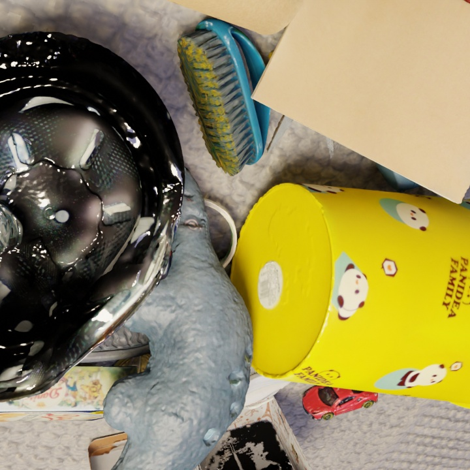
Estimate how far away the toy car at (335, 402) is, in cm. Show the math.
Edges: (302, 395), (376, 401)
Real size ≈ 10.4 cm
Size in pixels = sqrt((376 - 302)^2 + (401 - 395)^2) = 74 px
Focal length ≈ 600 px
Distance = focal length * real size / size in pixels = 600 * 10.4 / 74 = 84.3 cm
